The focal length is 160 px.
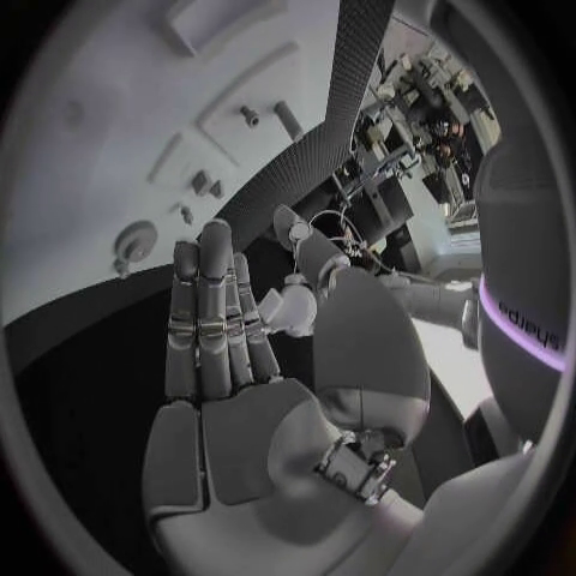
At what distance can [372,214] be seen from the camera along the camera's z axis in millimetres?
1033

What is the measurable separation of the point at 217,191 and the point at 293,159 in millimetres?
188

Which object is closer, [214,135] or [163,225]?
[214,135]

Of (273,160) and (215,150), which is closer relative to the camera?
(215,150)

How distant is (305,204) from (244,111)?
132.0cm

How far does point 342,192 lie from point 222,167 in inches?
41.12

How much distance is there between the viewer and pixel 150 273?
272mm

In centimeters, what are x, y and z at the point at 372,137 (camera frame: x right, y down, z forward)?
(71.4, -96.5, 96.6)

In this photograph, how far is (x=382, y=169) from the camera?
95.3 cm

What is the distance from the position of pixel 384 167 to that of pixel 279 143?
1177 millimetres

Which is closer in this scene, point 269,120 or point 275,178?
point 269,120

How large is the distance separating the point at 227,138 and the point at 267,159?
107mm

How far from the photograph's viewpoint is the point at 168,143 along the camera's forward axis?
4.14 inches

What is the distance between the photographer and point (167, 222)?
0.200 metres

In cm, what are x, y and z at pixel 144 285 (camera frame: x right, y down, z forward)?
(-31.2, -0.4, 28.1)

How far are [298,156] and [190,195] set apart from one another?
0.778ft

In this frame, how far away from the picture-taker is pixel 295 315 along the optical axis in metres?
0.290

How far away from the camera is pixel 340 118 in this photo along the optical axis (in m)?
0.246

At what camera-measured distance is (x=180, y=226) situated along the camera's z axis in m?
0.234

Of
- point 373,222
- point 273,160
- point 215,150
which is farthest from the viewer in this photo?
point 373,222

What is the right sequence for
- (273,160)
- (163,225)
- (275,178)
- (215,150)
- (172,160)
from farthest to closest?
1. (275,178)
2. (273,160)
3. (163,225)
4. (215,150)
5. (172,160)

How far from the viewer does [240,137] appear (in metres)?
0.164

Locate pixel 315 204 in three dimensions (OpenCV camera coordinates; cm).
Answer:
(27.6, -58.5, 134.1)
